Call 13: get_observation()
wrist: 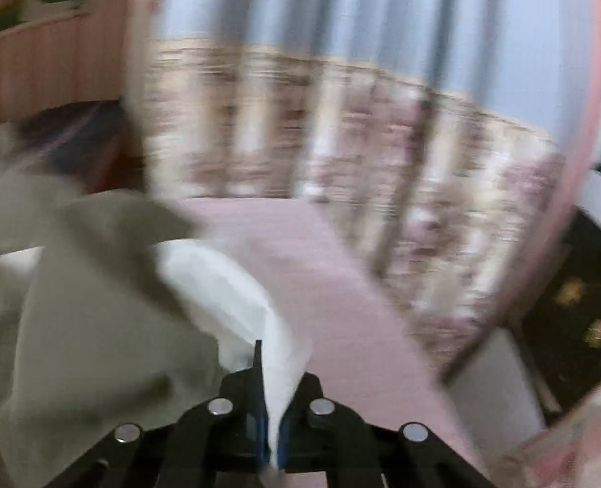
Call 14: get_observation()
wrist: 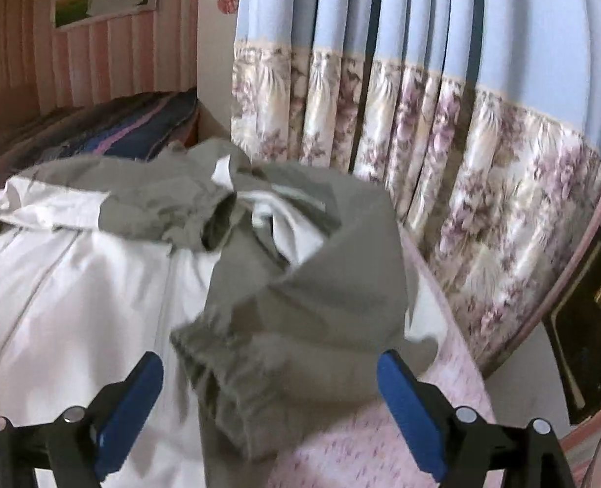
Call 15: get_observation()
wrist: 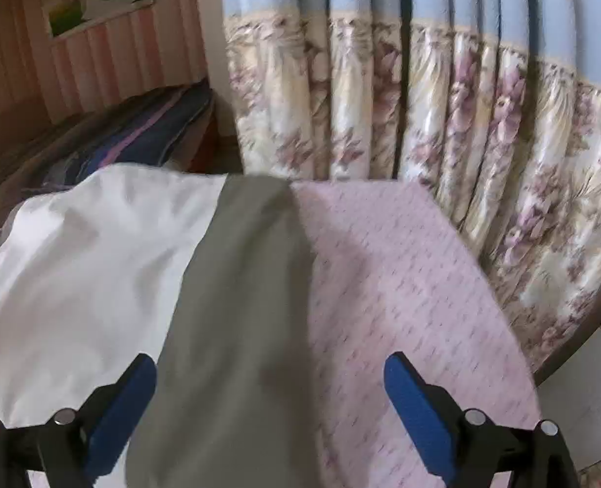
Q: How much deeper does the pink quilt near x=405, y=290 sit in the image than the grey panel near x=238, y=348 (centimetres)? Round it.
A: It's 7 centimetres farther away.
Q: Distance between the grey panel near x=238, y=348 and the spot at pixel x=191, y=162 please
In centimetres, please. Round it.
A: Somewhere around 153 centimetres.
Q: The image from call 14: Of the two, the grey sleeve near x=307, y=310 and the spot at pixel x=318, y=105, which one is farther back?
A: The farther one is the spot at pixel x=318, y=105.
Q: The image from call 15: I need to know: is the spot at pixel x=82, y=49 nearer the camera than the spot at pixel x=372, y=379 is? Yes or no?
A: No.
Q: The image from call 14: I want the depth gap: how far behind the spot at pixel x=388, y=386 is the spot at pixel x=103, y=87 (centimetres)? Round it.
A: Around 238 centimetres, I think.
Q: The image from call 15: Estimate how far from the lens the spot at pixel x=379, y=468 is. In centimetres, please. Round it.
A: Depth: 15 centimetres.
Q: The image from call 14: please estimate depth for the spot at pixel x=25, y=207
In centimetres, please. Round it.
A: Somewhere near 34 centimetres.
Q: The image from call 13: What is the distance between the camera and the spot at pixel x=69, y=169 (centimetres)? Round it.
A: Close to 94 centimetres.
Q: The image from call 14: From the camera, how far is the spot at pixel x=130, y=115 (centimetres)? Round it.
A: 175 centimetres or so.
